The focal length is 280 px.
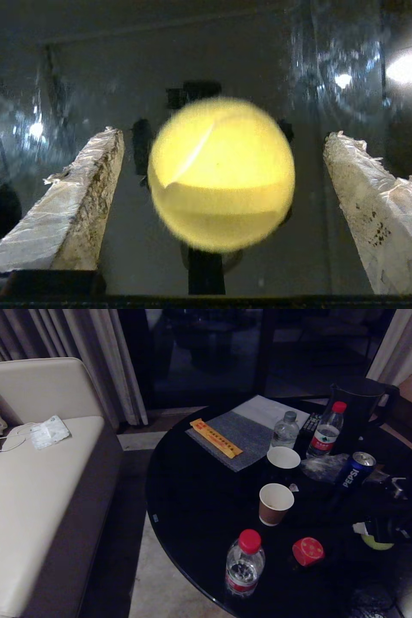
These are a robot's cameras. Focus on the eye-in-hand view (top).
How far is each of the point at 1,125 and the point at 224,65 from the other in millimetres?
140

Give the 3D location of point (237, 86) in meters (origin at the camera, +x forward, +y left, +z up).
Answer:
(0.168, -0.019, 0.041)

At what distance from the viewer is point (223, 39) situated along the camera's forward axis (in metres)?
0.16

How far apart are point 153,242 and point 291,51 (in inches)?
5.96

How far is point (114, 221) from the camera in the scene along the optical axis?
0.18 m

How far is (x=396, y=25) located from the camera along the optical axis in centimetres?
17.0

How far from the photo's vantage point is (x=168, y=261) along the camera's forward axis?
0.19m

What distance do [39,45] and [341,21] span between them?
0.590 feet

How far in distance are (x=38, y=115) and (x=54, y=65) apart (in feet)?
0.10

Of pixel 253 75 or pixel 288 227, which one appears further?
pixel 288 227

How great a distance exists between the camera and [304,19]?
0.17m

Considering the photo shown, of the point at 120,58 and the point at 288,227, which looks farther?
the point at 288,227

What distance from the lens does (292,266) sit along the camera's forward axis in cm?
19.3

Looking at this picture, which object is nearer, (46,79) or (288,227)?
(46,79)

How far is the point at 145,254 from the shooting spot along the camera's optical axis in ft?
0.62

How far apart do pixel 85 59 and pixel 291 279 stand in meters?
0.20

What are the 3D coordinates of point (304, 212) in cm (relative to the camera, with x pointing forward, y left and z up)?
(18.7, -6.6, -3.9)

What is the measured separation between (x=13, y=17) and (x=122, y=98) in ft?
0.25

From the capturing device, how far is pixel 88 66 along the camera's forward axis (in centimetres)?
16.1

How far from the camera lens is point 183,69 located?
165 millimetres

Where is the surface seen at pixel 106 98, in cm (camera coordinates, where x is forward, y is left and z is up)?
(16.5, 6.0, 3.3)
